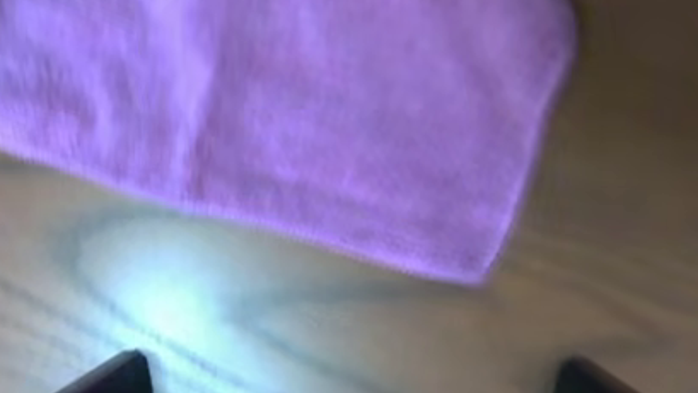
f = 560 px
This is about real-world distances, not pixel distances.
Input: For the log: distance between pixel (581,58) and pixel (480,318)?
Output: 123 mm.
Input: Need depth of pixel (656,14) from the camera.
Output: 238 mm.
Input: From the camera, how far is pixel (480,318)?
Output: 252 mm.
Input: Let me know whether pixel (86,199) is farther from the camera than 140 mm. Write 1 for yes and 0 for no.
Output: 1
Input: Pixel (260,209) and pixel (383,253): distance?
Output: 60 mm.
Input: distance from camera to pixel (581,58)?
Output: 242 mm.
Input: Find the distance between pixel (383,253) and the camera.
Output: 252 mm.
